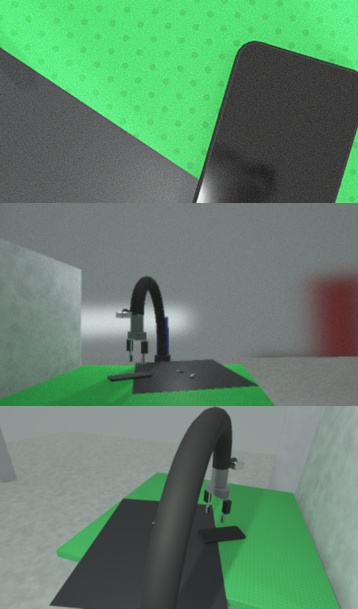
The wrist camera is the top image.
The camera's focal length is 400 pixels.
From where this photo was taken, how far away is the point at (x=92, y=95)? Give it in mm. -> 229 millimetres
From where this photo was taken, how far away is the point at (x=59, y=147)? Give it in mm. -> 228 millimetres
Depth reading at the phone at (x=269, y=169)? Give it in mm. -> 215 millimetres
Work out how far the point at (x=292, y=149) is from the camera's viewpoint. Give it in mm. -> 215 millimetres
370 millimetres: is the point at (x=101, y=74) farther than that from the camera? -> Nope
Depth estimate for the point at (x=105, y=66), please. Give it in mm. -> 229 millimetres
